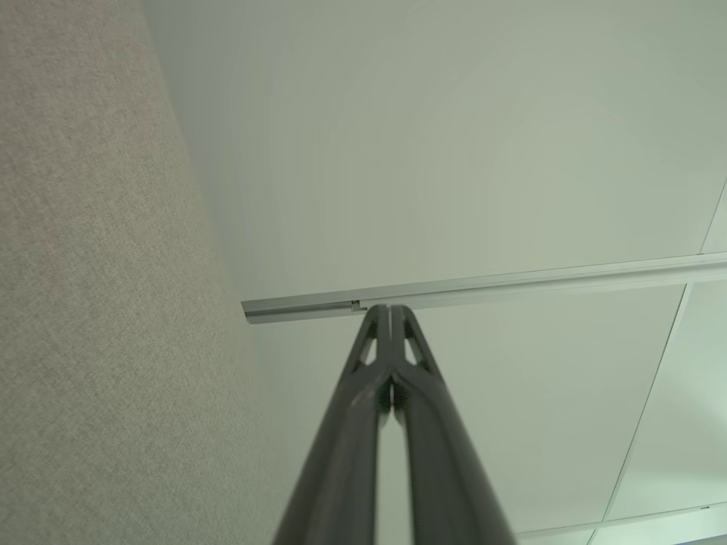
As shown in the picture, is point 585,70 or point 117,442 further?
point 585,70

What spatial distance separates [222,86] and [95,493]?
1.982 ft

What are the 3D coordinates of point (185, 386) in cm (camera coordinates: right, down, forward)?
(-13.9, 9.1, 29.9)

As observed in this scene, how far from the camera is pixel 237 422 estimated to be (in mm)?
387

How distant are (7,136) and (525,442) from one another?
1240mm

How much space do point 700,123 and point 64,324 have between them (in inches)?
38.23

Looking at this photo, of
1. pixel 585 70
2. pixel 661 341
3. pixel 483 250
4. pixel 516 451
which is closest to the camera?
pixel 585 70

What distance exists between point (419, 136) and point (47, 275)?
591 millimetres

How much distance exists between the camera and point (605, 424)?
1032 mm

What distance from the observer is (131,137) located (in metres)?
0.285

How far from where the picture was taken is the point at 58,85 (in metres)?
0.218

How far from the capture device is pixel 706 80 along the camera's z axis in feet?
1.993

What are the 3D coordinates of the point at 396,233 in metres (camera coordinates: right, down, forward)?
(0.070, -0.079, 0.749)

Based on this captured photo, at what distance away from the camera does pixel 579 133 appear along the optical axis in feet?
2.152

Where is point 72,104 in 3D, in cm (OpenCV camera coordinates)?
(-16.9, -9.8, 22.7)

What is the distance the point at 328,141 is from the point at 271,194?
143 millimetres

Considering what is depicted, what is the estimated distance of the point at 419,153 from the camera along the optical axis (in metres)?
0.677

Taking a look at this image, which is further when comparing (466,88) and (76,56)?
(466,88)

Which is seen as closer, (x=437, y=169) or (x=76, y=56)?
(x=76, y=56)

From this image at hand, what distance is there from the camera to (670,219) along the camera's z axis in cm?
73.4

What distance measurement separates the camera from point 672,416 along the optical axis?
101.6 centimetres

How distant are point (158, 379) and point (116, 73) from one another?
0.724 ft

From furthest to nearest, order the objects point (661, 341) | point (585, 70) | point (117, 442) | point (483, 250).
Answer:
point (661, 341) > point (483, 250) > point (585, 70) > point (117, 442)
